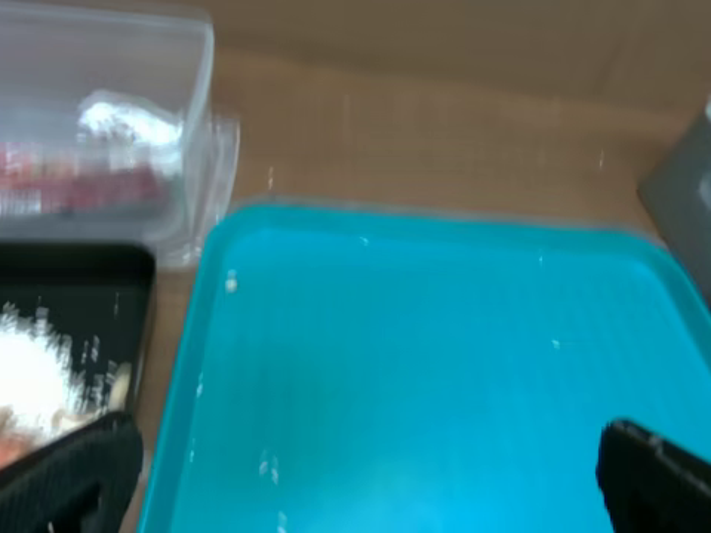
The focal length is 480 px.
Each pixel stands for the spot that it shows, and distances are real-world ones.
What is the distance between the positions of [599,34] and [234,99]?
1.428ft

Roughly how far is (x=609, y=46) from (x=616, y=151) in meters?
0.134

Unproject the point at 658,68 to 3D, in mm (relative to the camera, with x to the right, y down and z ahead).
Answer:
(383, -250, 592)

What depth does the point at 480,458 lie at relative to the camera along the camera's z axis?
11.94 inches

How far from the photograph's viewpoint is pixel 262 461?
287 mm

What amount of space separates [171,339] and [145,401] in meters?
0.046

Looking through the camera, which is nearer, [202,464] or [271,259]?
[202,464]

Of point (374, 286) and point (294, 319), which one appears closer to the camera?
point (294, 319)

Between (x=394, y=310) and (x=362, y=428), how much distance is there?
3.84 inches

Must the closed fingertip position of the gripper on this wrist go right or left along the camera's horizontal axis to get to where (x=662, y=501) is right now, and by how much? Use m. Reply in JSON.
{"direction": "right", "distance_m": 0.047}

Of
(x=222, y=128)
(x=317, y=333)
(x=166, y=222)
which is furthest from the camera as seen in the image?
(x=222, y=128)

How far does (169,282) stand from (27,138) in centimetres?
21.4

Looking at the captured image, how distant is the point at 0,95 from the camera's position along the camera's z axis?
458 mm

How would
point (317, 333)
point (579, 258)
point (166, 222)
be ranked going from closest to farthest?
point (317, 333)
point (166, 222)
point (579, 258)

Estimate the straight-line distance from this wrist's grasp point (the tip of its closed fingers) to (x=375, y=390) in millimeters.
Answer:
236

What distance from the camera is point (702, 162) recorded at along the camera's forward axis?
1.411 feet

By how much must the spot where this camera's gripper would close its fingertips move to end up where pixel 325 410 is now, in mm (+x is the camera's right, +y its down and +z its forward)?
(-22, 59, 217)

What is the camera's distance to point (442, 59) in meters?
0.598

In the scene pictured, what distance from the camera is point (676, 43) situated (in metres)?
0.568

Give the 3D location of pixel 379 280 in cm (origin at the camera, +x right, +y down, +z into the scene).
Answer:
(2.0, 1.1, 38.6)

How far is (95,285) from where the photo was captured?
0.346 meters

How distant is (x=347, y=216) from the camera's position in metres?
0.415

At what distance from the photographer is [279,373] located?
324mm

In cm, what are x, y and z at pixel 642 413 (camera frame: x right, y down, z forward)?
(20.5, 10.6, 33.6)

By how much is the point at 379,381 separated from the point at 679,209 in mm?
349

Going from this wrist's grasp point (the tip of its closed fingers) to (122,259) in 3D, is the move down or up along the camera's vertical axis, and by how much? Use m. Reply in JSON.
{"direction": "up", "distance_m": 0.039}

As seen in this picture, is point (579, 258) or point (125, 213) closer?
point (125, 213)
